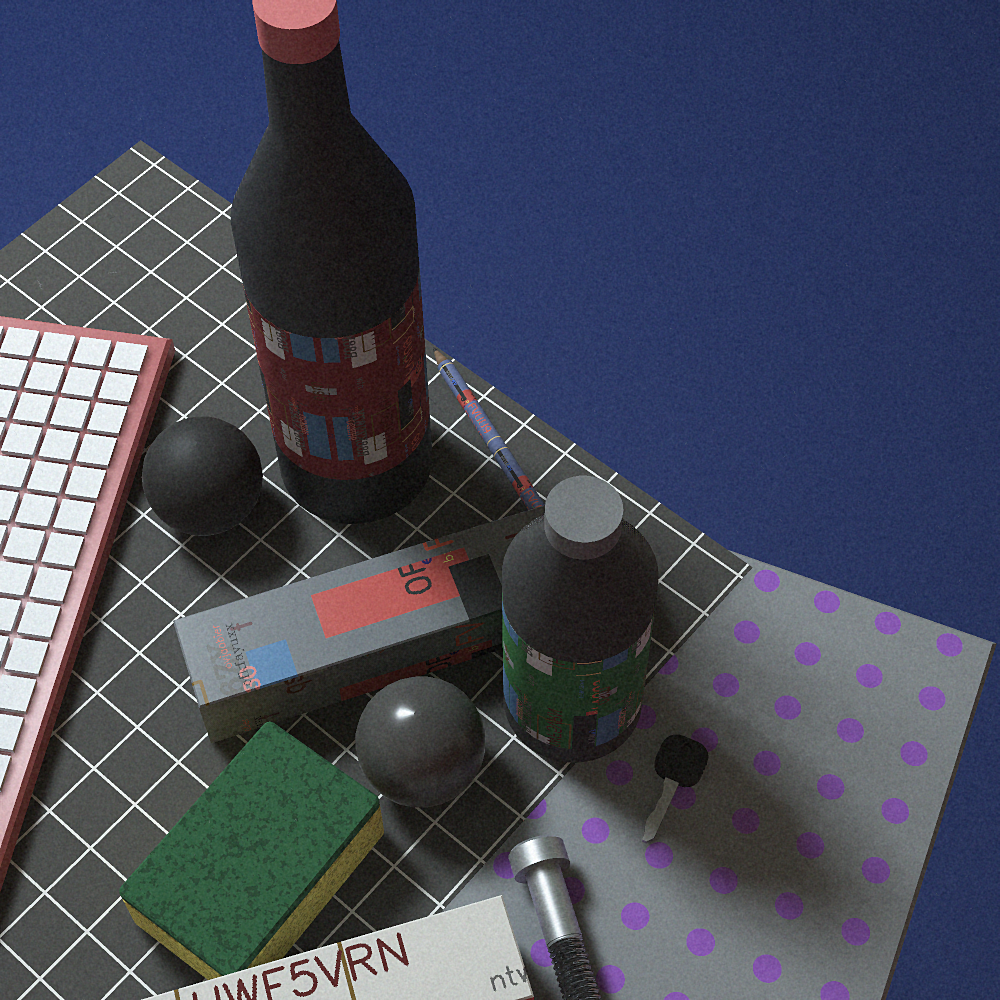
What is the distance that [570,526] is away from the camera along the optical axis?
703mm

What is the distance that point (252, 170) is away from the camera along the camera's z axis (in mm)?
734

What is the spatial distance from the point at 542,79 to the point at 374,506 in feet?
3.890

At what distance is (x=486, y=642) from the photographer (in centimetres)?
85.0

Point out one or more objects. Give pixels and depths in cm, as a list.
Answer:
- pen (488, 432): 91.6 cm
- box (349, 629): 82.4 cm

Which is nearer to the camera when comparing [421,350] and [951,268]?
[421,350]

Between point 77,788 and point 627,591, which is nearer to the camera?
point 627,591

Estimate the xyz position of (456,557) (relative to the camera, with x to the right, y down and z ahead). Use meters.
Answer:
(-0.020, 0.026, 0.844)

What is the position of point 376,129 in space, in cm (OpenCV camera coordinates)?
(-13.0, -38.9, 194.2)

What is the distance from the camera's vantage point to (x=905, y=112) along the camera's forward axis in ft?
6.396

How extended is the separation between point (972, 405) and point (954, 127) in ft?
1.165

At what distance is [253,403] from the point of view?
936 millimetres

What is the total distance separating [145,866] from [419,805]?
11.8 cm

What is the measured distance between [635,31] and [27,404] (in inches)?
49.30

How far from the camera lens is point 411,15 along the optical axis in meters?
2.031

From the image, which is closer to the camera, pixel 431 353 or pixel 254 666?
pixel 254 666

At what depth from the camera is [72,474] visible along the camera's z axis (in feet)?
2.934

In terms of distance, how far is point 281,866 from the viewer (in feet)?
2.518
